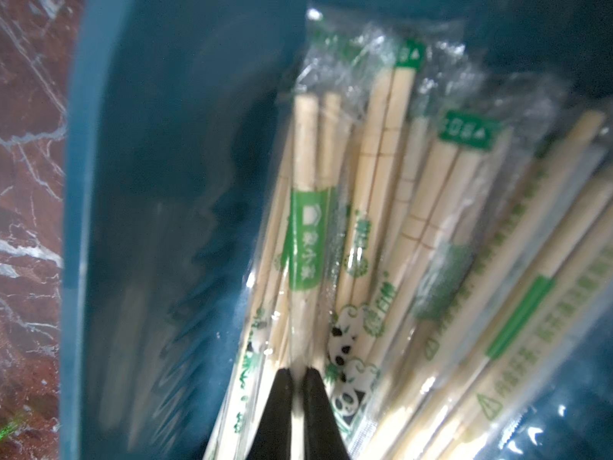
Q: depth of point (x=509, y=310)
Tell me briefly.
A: Maybe 79 mm.
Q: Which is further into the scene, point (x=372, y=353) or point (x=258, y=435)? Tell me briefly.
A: Point (x=372, y=353) is further.
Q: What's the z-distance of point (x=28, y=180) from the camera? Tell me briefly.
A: 123 mm.
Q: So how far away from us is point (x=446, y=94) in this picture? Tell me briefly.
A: The depth is 71 mm.
